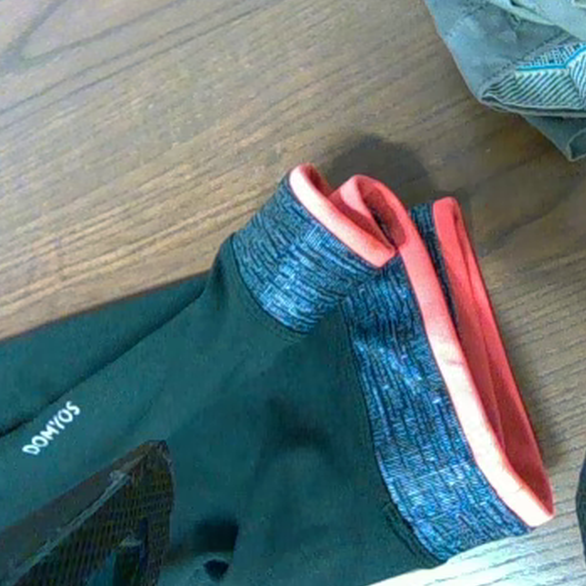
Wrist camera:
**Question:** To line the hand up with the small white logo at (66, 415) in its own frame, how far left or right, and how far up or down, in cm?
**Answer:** 14.3 centimetres to the left, 8.6 centimetres down

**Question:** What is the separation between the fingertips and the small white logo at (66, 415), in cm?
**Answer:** 21.1 centimetres

